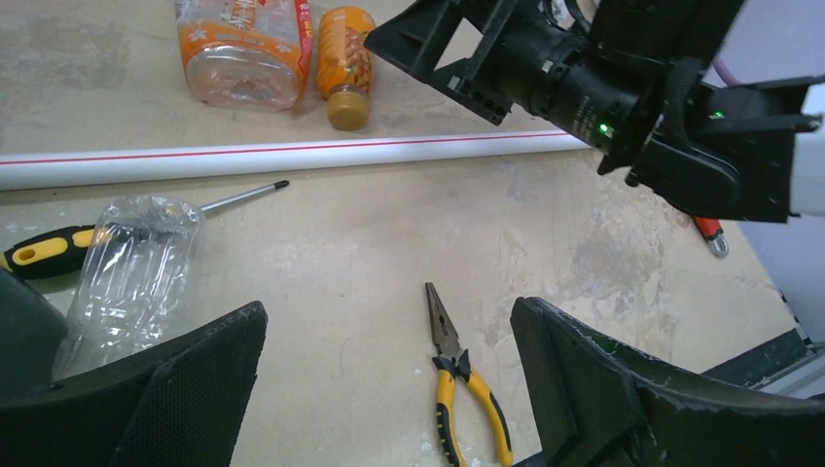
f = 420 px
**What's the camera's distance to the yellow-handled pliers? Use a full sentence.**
In this image, the depth of the yellow-handled pliers is roughly 35.6 centimetres.

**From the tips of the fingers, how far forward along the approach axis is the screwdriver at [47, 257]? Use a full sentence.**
Moving straight along its axis, the tool tip reaches the level of the screwdriver at [47, 257] after 9.2 centimetres.

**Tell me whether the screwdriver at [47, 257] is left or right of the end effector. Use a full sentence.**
To center on the screwdriver at [47, 257], the arm must translate left.

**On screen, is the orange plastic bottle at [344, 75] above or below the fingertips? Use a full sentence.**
In the photo, the orange plastic bottle at [344, 75] is above the fingertips.

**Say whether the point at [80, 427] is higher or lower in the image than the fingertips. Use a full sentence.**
The point at [80, 427] is lower in the image.

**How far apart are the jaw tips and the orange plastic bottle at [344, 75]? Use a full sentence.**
Measured at the fingertips, my distance to the orange plastic bottle at [344, 75] is 31.3 centimetres.

